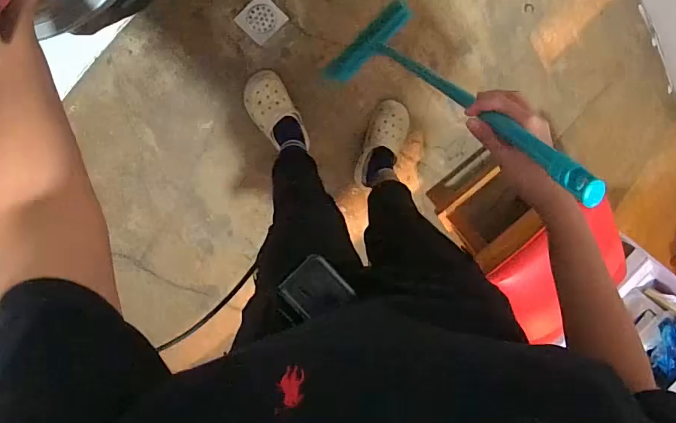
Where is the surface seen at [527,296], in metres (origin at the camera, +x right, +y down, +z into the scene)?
(0.367, 0.167, 0.825)

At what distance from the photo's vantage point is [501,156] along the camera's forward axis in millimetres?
422

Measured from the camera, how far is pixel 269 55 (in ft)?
3.582

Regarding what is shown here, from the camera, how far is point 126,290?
134.3cm

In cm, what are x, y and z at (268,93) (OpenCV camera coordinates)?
(-16.8, -29.0, 109.8)

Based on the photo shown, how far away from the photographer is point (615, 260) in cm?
93.2

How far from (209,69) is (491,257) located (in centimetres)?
81.6

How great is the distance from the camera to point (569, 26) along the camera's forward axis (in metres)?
1.266

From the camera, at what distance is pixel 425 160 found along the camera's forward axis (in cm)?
133.0

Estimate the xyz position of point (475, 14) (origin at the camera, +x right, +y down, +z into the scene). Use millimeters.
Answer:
(396, -535, 1159)

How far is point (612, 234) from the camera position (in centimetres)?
92.4

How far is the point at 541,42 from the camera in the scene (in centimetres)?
125.0

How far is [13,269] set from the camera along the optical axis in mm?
231
